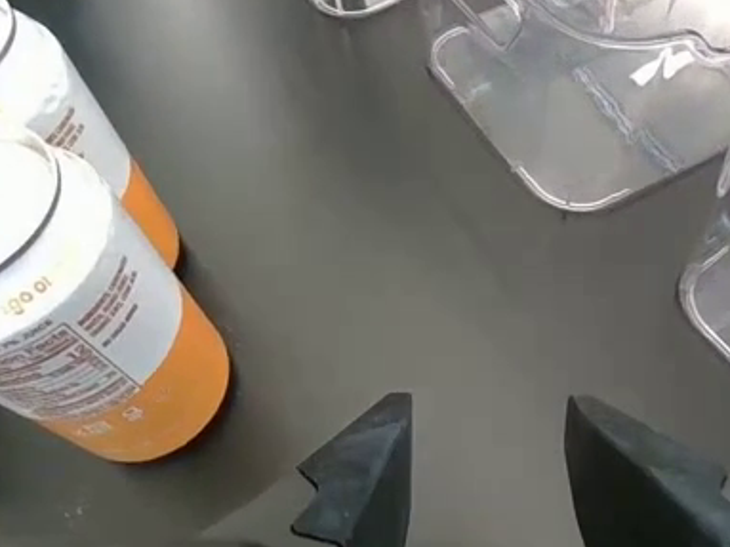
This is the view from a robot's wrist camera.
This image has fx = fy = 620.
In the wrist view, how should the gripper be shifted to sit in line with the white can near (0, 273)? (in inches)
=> left: 4.4 inches, then up: 0.5 inches
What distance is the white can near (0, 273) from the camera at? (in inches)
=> 5.7 inches
